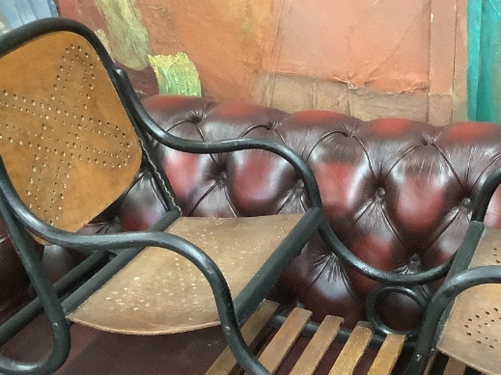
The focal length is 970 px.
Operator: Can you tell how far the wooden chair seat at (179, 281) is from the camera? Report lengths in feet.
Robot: 4.7 feet.
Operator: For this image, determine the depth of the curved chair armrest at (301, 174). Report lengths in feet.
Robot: 4.9 feet.
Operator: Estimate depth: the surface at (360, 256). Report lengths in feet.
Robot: 5.1 feet.
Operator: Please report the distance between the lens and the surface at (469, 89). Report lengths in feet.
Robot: 5.4 feet.
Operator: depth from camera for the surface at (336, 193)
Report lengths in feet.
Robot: 5.0 feet.
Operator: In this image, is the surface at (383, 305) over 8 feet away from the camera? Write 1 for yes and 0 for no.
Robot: 0
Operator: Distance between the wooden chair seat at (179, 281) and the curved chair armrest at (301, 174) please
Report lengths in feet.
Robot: 0.8 feet.
